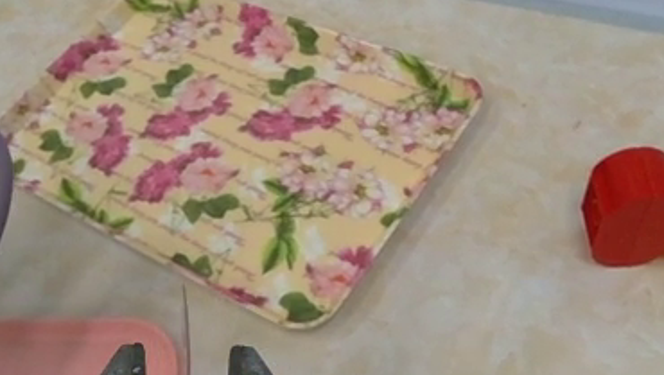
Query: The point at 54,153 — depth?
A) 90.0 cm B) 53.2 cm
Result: B
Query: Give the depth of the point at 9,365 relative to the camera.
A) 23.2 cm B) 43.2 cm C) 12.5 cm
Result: B
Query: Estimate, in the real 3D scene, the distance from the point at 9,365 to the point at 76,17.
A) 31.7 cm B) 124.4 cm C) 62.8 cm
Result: A
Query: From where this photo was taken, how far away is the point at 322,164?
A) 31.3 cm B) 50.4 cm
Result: B
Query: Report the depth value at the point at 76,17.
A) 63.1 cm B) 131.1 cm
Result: A
